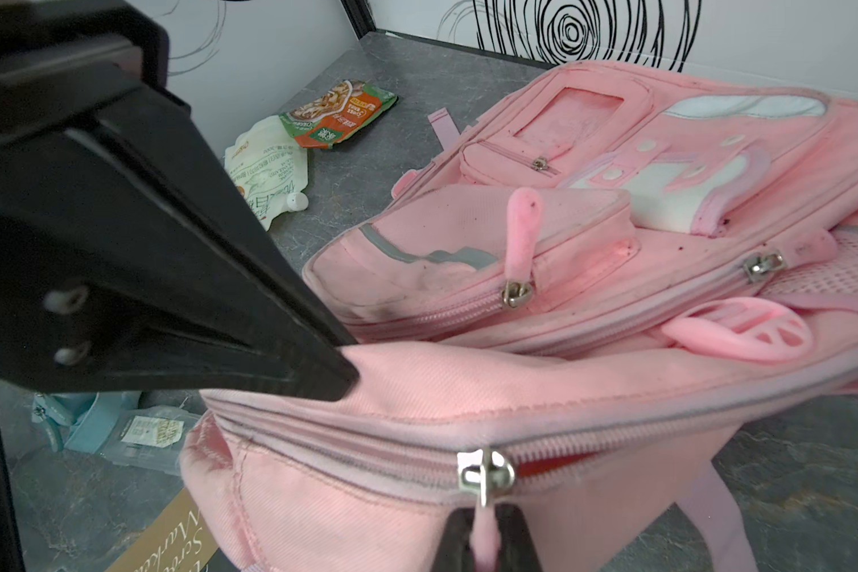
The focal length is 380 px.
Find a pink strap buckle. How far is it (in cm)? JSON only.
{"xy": [750, 329], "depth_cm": 12.4}
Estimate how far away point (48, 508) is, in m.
0.351
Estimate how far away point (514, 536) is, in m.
0.078
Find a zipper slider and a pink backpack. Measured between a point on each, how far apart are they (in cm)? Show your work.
Zipper slider: at (485, 471), depth ≈ 8.4 cm
Pink backpack: at (572, 258), depth ≈ 15.5 cm
Gap across the image ≈ 6.4 cm
Depth gap = 15.5 − 8.4 = 7.1 cm
Total distance = √(gap across the image² + depth gap²) = √(6.4² + 7.1²) = 9.6 cm
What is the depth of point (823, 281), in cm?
13.8
